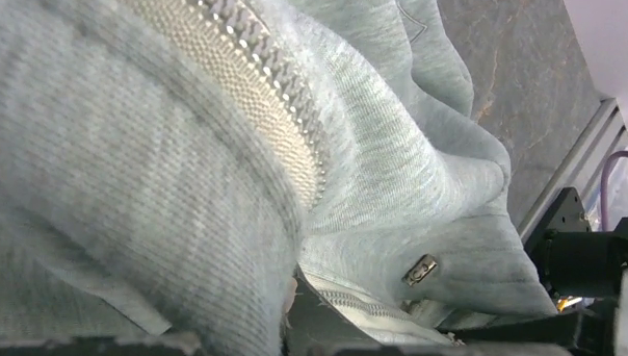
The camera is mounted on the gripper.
- lens-to-zipper strip seen at (x=240, y=41) distance: 8.3cm
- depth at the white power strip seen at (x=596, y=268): not found
